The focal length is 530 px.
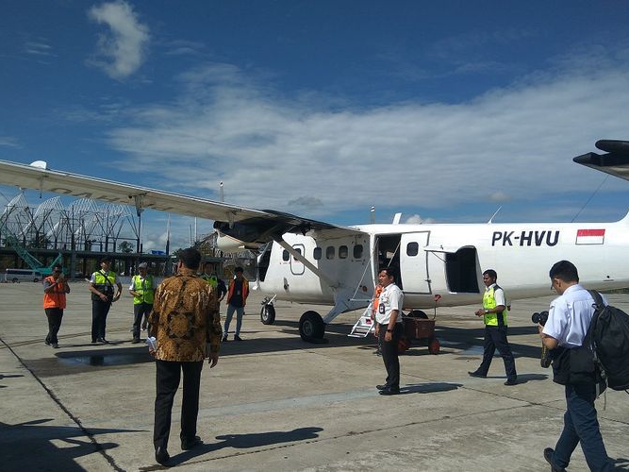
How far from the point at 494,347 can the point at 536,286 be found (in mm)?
3260

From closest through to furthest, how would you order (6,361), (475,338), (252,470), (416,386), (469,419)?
(252,470) < (469,419) < (416,386) < (6,361) < (475,338)

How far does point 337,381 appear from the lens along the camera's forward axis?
29.0 feet

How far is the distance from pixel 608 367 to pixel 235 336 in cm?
1070

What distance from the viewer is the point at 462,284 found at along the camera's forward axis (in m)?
13.1

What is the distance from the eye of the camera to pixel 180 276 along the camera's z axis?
5527 mm

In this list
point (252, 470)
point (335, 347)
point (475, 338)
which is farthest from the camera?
point (475, 338)

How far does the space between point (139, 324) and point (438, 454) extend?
31.2ft

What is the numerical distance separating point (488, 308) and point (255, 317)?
46.7 ft

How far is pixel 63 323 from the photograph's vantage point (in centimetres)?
1772

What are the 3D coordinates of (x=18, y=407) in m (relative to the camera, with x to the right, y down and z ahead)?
(-3.81, 2.20, 6.91)

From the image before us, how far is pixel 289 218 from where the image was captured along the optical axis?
43.5 ft

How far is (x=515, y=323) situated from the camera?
2101 cm

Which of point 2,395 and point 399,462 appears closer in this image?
point 399,462

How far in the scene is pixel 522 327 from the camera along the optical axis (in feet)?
63.8

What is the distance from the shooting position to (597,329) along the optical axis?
4.31 meters

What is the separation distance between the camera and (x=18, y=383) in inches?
326

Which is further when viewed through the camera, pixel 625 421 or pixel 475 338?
pixel 475 338

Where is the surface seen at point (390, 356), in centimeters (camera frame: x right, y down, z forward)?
(112, 176, 781)

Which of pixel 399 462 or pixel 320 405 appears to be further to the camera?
pixel 320 405

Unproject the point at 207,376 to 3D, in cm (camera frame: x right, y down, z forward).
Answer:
(-181, 238, 909)

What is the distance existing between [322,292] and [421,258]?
11.6 ft

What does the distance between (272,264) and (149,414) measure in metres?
10.5
